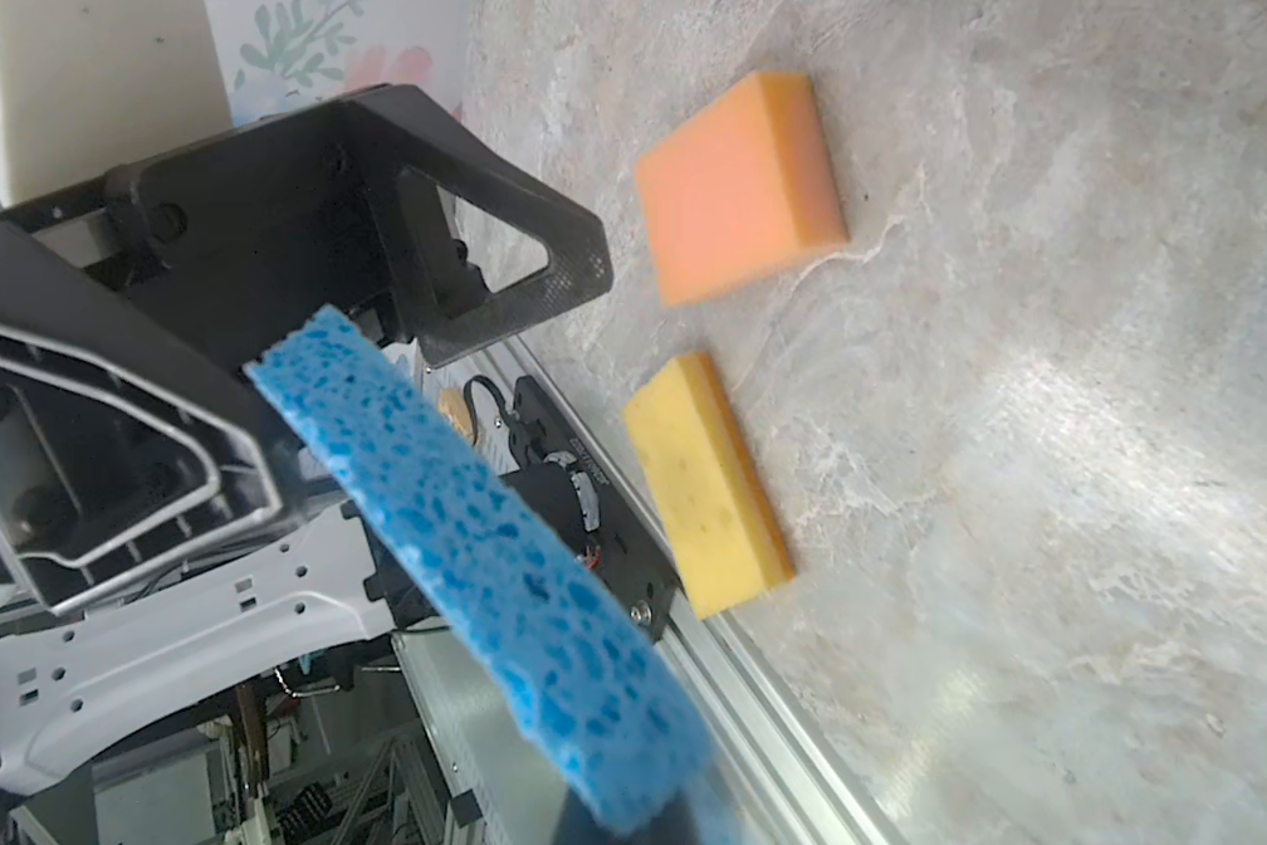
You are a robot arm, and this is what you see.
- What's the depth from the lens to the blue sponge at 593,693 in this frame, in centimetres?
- I'd estimate 8.4 cm.
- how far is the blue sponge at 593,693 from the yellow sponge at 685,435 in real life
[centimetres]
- Around 34.7 cm, point to point.
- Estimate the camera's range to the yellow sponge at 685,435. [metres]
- Estimated at 0.429 m.
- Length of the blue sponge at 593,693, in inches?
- I'd guess 2.8 in.
